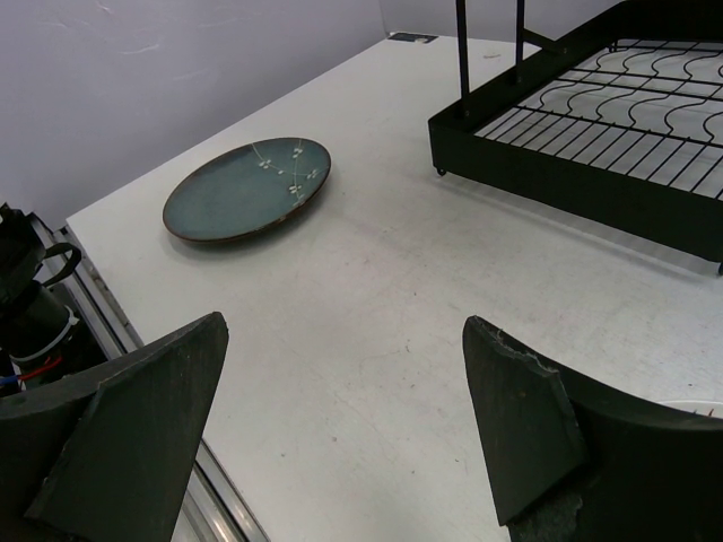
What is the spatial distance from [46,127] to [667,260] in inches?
30.90

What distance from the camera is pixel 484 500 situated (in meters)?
0.26

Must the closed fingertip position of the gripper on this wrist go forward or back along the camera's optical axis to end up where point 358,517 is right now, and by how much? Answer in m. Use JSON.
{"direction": "forward", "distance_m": 0.118}

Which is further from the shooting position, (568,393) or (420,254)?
(420,254)

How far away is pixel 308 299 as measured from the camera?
0.41m

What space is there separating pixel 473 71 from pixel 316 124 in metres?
0.25

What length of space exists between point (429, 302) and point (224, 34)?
2.072 feet

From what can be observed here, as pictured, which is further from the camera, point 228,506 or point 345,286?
point 345,286

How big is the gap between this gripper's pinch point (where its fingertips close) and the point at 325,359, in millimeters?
215

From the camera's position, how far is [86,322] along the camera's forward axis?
0.46 m

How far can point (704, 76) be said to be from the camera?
19.69 inches

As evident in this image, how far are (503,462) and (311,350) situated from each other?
0.27m

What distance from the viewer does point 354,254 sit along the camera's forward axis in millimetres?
439

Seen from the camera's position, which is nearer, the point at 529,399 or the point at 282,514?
the point at 529,399

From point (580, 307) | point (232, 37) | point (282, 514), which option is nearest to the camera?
point (282, 514)

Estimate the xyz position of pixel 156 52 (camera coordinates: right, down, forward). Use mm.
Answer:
(-321, -352, 684)

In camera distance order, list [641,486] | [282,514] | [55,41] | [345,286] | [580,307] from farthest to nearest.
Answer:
[55,41]
[345,286]
[580,307]
[282,514]
[641,486]

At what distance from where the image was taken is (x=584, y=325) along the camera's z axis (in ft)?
1.06

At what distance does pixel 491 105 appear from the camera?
51.0cm

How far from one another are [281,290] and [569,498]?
1.218 ft

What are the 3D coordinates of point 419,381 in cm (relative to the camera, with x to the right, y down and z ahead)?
(4.2, 7.5, 32.3)

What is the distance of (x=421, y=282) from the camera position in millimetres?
392

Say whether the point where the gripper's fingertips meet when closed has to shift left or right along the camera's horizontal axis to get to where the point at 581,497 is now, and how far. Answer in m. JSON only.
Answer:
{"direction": "right", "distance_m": 0.042}

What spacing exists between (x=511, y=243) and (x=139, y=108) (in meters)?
0.62

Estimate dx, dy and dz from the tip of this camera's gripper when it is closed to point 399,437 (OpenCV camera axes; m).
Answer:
(0.031, 0.091, 0.148)

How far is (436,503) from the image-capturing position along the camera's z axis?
0.862 ft

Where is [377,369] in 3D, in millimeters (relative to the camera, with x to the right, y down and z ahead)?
(12, 70, 338)
